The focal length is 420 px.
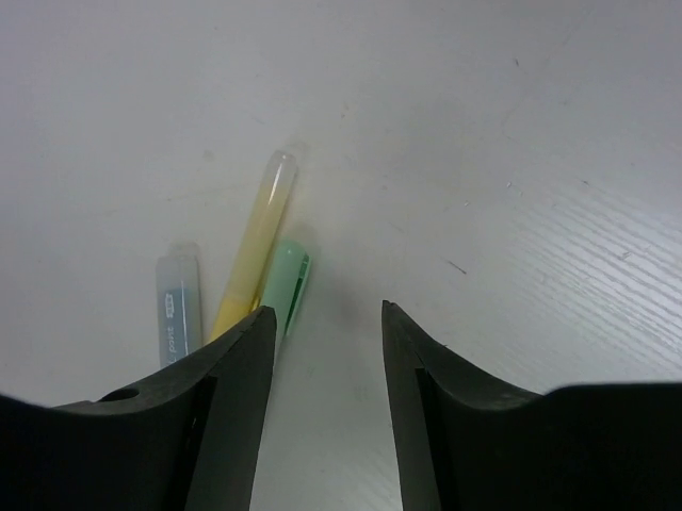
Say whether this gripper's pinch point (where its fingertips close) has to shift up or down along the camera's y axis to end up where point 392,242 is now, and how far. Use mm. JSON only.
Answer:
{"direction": "up", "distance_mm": 27}

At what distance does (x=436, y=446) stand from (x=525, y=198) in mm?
150

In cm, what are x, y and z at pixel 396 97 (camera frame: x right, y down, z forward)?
(2.7, -8.0, 20.9)

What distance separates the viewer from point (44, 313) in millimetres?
263

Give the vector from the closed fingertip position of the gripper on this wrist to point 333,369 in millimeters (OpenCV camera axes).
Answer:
(0, 35, 56)

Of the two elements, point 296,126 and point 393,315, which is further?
point 296,126

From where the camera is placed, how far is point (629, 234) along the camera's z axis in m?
0.174

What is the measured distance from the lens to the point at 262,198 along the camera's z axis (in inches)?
8.86

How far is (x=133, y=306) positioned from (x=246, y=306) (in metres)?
0.080

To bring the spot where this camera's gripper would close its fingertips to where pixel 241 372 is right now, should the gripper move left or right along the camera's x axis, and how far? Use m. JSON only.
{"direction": "left", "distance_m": 0.019}

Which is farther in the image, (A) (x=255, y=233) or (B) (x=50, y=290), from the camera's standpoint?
(B) (x=50, y=290)

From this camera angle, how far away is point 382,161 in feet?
0.683

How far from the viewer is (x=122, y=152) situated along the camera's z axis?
0.257 metres

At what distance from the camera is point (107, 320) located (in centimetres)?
24.8

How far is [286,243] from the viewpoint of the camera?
0.215 metres

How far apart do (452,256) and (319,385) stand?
9.0 cm

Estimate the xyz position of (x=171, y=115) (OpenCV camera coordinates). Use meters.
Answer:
(-0.102, -0.085, 0.249)

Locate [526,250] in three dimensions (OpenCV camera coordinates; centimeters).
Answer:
(8.1, -0.3, 18.5)

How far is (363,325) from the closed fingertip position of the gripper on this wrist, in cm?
5.7

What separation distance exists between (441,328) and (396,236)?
0.048 m

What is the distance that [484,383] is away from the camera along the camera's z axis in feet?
0.255

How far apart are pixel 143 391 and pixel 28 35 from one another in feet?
1.101

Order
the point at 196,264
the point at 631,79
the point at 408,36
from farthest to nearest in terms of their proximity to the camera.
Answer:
the point at 196,264, the point at 408,36, the point at 631,79

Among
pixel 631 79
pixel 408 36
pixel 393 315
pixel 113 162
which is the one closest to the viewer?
pixel 393 315

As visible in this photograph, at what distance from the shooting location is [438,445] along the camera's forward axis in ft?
0.210

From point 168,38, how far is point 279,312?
185 mm

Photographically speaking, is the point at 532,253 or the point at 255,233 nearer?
the point at 532,253
